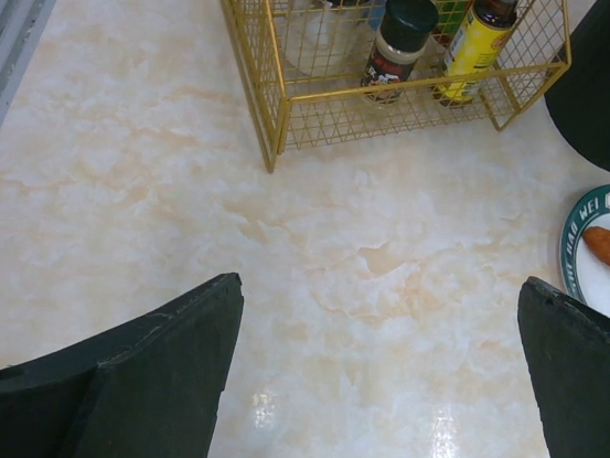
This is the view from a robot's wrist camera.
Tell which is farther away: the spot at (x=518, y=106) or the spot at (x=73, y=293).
The spot at (x=518, y=106).
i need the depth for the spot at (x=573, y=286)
41.6 centimeters.
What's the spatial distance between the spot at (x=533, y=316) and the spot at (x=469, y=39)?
31.1 centimeters.
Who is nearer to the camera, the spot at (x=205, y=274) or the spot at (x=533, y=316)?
The spot at (x=533, y=316).
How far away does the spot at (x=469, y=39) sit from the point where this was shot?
37.0 centimeters.
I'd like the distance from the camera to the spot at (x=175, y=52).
46.9 centimeters.
